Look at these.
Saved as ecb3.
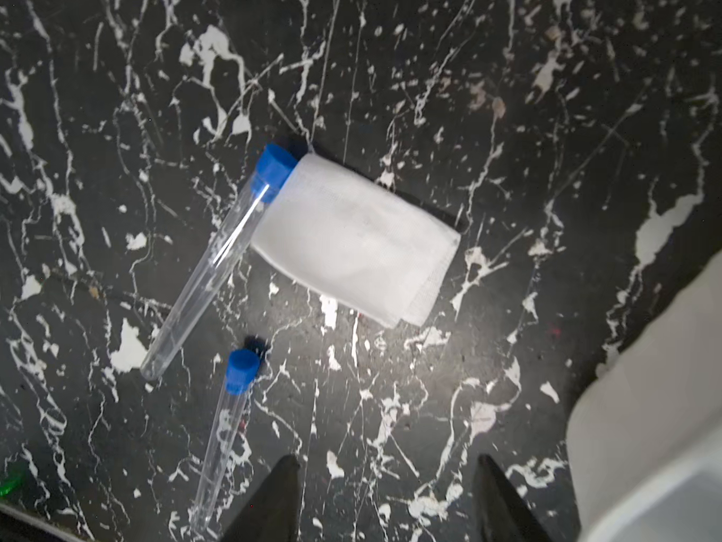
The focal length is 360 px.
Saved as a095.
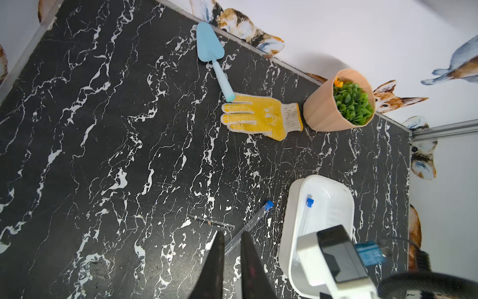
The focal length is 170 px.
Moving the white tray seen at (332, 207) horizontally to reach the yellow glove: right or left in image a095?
left
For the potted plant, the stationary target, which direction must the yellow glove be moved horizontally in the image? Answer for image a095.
right
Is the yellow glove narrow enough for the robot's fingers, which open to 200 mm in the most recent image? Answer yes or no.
yes
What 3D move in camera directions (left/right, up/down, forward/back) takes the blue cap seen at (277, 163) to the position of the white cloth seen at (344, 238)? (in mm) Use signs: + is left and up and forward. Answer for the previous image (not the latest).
-26, -27, 13
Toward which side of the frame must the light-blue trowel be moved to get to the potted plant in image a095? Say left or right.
right
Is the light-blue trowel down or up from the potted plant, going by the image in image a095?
up
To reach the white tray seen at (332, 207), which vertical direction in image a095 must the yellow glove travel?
down
